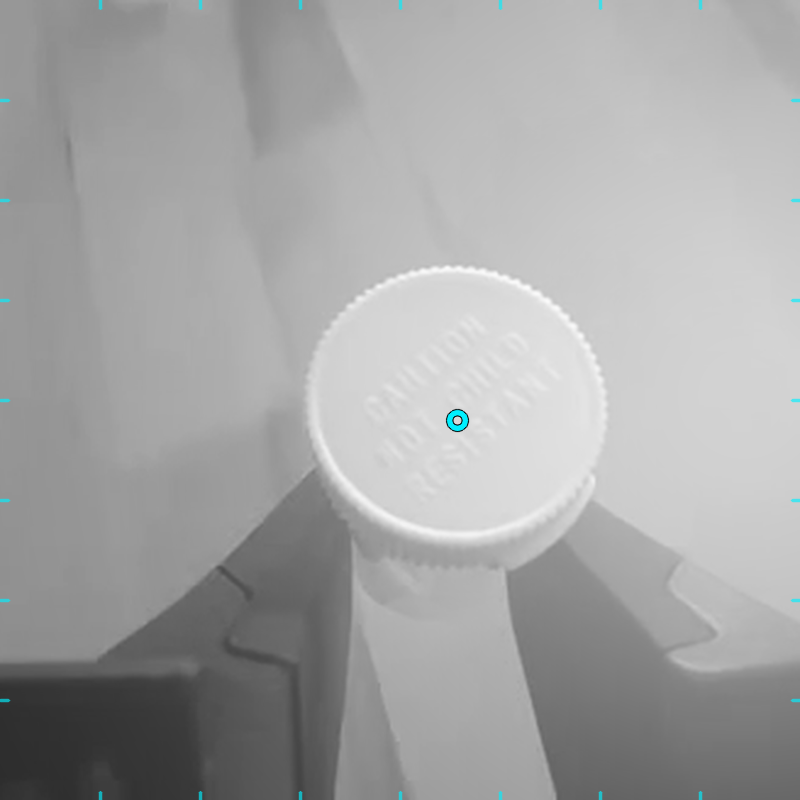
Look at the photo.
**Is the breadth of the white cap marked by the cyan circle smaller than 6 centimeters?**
Yes

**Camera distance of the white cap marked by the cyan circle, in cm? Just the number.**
6.7

